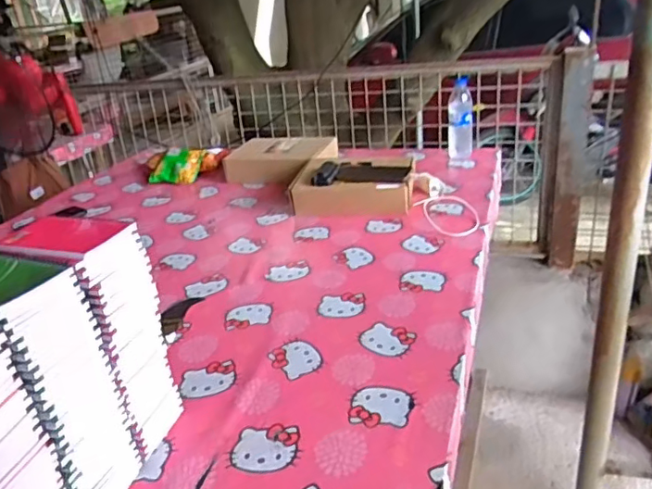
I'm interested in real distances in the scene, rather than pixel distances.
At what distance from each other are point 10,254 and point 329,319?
49.0cm

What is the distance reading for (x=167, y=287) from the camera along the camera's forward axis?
108.0 cm

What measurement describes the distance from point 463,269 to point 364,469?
0.488 m

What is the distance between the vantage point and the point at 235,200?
1.482 m

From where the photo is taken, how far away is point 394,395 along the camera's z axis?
28.98 inches

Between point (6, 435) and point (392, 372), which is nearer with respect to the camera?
point (6, 435)

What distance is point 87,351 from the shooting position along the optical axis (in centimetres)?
57.2

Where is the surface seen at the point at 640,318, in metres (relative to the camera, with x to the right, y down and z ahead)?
(0.965, 0.226, 1.709)

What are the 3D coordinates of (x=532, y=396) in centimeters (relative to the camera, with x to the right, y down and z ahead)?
(71.9, 52.9, 193.4)

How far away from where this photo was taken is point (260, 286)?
1.044 m

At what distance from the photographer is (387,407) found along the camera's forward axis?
719 mm

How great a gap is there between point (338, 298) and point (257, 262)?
241 millimetres

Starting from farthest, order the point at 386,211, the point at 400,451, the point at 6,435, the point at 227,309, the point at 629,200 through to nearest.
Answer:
the point at 386,211
the point at 629,200
the point at 227,309
the point at 400,451
the point at 6,435

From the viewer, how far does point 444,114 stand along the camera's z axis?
1685 millimetres

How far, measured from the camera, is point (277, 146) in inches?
65.43

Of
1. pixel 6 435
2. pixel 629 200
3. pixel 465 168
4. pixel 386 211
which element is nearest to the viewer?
pixel 6 435

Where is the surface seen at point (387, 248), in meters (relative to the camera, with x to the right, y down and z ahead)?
(0.125, 0.008, 1.134)

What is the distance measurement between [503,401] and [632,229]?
103.8 centimetres

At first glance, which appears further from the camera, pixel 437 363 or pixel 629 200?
pixel 629 200

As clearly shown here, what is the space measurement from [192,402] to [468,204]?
76.0cm

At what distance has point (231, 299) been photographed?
1.010 meters

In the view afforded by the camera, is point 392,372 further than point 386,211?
No

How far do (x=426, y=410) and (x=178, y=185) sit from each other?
1151 mm
